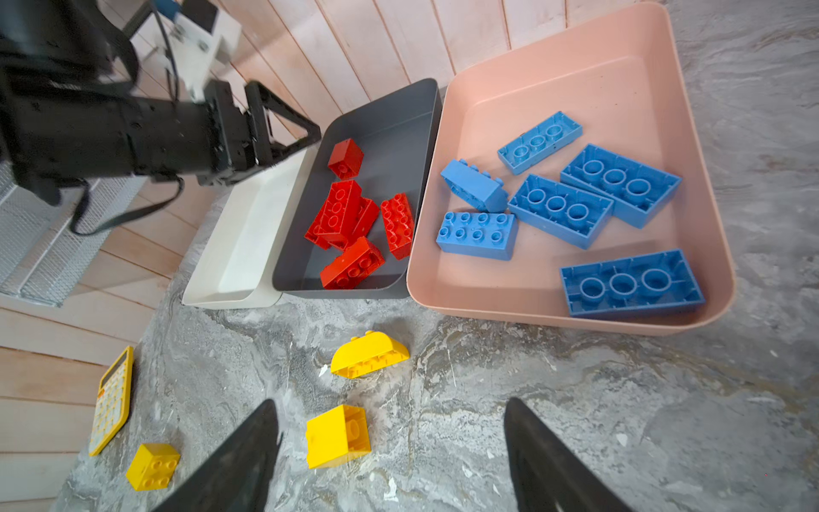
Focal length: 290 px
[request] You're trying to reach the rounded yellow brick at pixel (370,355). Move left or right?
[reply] Left.
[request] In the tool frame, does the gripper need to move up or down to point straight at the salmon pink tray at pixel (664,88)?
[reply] Up.
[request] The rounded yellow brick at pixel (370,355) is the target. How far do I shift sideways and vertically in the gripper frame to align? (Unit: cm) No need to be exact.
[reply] Left 1cm, down 9cm.
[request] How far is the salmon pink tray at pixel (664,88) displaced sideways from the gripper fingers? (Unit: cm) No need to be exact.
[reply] Right 22cm.
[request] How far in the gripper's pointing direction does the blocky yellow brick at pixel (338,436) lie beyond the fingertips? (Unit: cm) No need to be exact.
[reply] About 7cm.
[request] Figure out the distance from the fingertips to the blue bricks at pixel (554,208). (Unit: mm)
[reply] About 205mm.
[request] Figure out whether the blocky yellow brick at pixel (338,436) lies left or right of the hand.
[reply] Left.
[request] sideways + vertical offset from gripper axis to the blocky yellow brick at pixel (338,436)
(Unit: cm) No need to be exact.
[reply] Left 4cm, down 13cm.
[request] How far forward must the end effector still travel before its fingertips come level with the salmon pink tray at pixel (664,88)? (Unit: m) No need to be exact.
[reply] About 0.19m.
